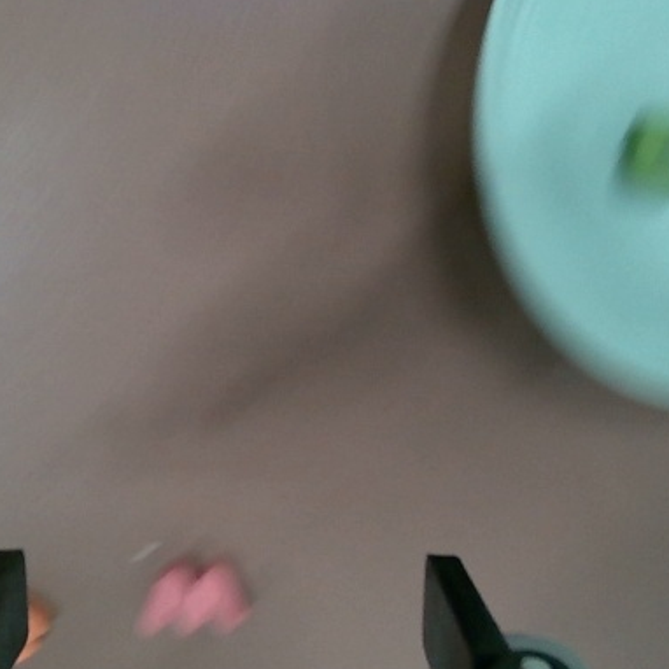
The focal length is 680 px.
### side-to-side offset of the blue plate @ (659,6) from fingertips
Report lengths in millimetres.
right: 136

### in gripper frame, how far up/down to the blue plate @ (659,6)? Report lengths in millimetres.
up: 155

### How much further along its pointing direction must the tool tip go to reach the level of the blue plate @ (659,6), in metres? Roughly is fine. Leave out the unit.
0.07

